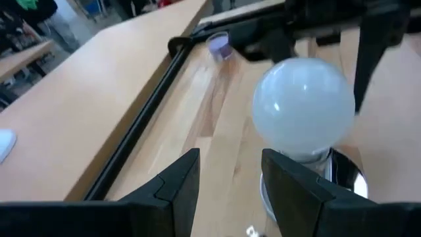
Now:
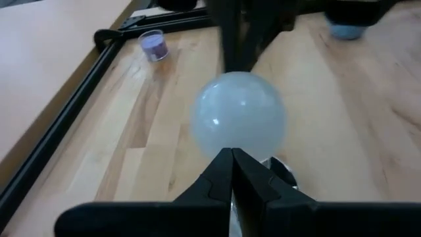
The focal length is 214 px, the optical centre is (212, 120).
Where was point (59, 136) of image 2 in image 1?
[142, 126]
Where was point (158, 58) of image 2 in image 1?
[223, 58]
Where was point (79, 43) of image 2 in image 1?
[156, 51]
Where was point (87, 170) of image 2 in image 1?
[164, 155]
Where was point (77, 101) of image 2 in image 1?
[155, 97]
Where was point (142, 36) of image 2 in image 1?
[209, 39]
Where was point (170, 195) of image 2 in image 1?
[235, 180]
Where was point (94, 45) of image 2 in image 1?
[168, 51]
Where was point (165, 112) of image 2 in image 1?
[230, 106]
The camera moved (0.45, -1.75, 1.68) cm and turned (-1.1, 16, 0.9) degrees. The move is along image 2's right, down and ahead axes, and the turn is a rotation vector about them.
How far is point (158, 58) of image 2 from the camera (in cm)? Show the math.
Same point in image 1: (223, 58)
Lens distortion: small
With the camera's turn undone = (223, 58) rotated by (1.1, -16, -0.9) degrees = (161, 52)
Disparity in y = 52 - 58 = -6 px, too small to triangulate
Depth ~ 43.2 cm
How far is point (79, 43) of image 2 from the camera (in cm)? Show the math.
Same point in image 1: (156, 51)
Lens distortion: small
With the camera's turn undone = (156, 51) rotated by (1.1, -16, -0.9) degrees = (83, 39)
Disparity in x = 83 - 79 = 4 px, too small to triangulate
Depth ~ 55.0 cm
